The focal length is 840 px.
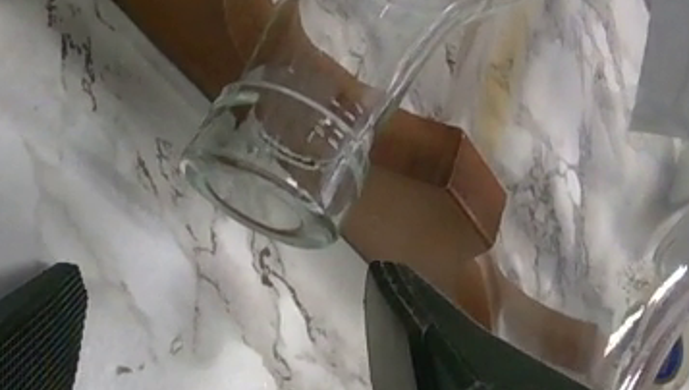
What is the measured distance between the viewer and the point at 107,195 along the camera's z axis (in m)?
0.155

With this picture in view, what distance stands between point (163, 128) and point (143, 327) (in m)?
0.040

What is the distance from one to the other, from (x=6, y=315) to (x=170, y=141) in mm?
64

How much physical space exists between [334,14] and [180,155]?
0.045 metres

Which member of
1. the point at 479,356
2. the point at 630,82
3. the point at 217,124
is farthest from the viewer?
the point at 630,82

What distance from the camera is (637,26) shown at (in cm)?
37.1

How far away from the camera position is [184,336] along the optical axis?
0.567 ft

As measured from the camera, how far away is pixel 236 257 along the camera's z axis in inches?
7.25

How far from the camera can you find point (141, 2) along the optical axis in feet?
0.491

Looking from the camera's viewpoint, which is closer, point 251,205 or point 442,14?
point 251,205

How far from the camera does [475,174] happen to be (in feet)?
0.600

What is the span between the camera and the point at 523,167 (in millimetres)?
287

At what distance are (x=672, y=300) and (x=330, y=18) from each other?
11.1 cm

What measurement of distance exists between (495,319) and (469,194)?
40mm

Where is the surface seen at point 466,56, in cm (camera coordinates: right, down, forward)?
(3.5, -4.0, 24.6)

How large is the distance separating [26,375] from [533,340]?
131 millimetres

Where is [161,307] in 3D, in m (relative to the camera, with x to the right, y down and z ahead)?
(-0.037, 0.023, 0.168)

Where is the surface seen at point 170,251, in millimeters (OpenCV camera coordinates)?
(-36, 12, 169)

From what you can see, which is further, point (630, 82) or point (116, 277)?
point (630, 82)

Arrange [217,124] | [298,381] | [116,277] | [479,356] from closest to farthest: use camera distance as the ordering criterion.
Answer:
[479,356]
[217,124]
[116,277]
[298,381]

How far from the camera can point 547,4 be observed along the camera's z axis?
0.960 feet

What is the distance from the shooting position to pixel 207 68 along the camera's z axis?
16.3 cm

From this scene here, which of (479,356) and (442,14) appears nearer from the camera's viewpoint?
(479,356)
